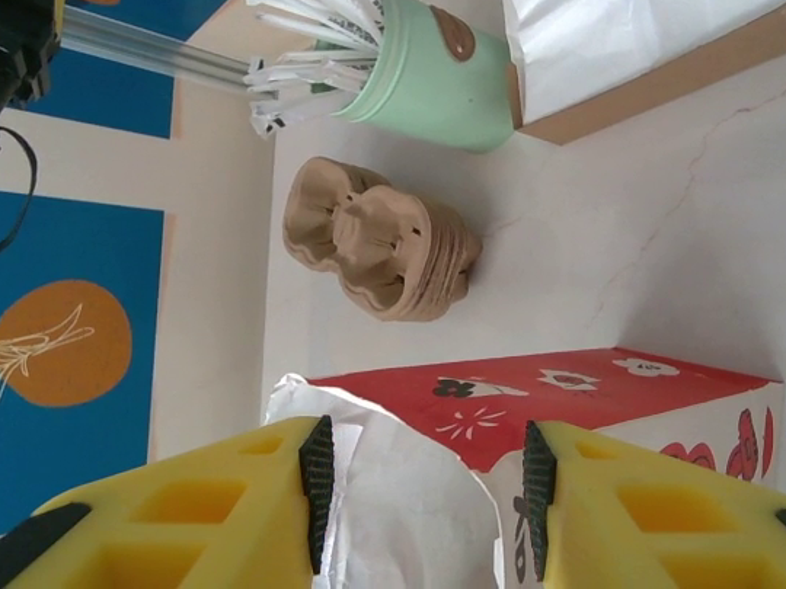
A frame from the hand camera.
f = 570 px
Measure how far the bag at (571, 391) is from the gripper's fingertips. [cm] Just the number.
=> 16.8
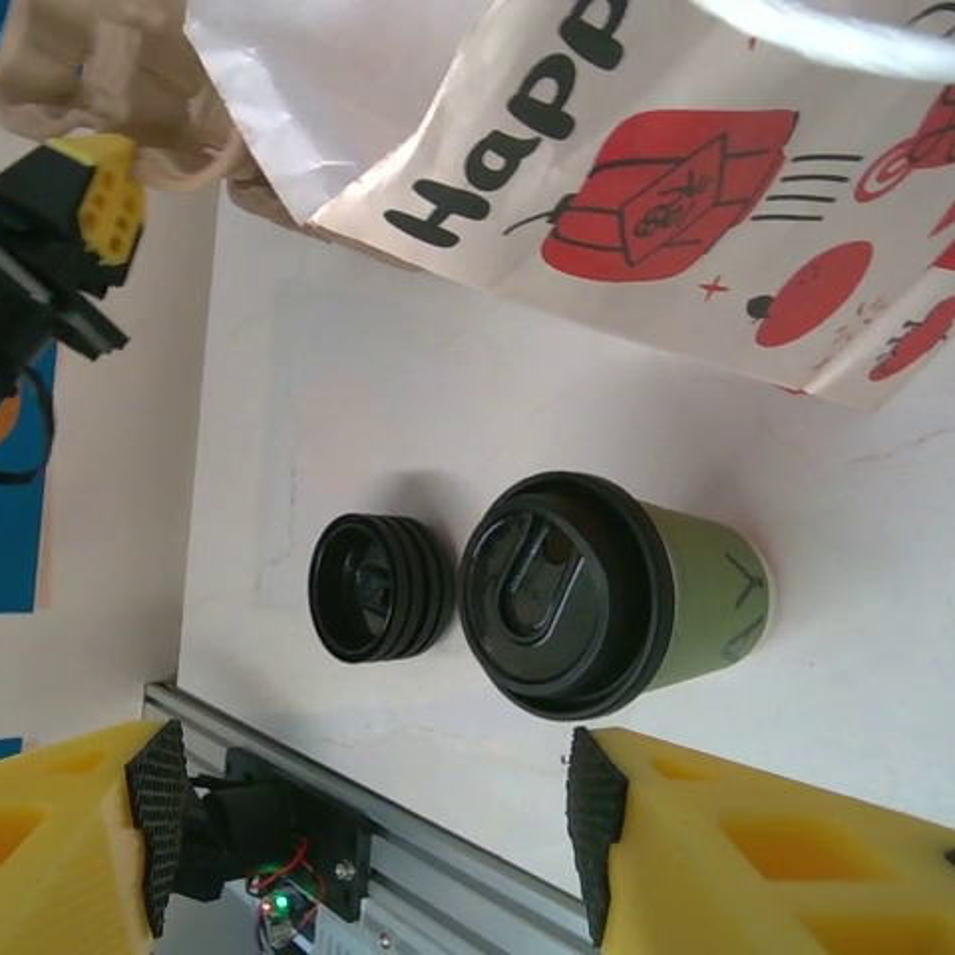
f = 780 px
Measure how far the loose lid at (381, 587) is from the gripper's fingertips. [cm] Just the number.
=> 38.0
